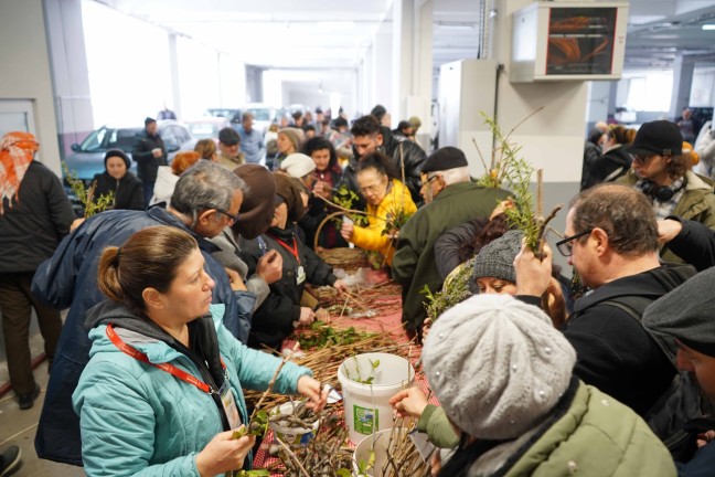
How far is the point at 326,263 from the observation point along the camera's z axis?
10.9 ft

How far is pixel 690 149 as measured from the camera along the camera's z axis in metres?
4.02

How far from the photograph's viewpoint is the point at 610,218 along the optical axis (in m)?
1.53

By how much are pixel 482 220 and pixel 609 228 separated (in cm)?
91

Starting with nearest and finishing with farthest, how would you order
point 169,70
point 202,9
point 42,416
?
1. point 42,416
2. point 202,9
3. point 169,70

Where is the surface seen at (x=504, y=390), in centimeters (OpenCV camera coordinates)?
(23, 24, 85)

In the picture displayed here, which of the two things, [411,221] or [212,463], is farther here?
[411,221]

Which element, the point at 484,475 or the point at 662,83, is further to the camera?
the point at 662,83

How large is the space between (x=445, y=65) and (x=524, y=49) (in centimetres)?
134

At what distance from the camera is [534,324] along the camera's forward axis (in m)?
0.88

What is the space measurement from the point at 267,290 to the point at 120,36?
474 inches

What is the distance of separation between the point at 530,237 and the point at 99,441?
46.8 inches

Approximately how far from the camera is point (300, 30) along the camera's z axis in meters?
14.5

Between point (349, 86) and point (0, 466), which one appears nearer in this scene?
point (0, 466)

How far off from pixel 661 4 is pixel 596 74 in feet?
28.1

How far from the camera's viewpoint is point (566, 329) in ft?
4.60

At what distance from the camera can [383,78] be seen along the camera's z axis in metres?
13.0

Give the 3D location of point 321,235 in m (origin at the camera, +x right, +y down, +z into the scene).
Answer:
(-0.27, -0.02, 4.04)

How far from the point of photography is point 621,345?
132 cm

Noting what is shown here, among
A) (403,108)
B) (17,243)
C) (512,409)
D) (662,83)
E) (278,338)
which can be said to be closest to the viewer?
(512,409)

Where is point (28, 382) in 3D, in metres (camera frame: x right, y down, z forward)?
(-2.24, 0.98, 3.67)

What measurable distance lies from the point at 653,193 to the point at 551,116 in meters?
1.37

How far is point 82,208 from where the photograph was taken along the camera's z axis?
17.4 feet
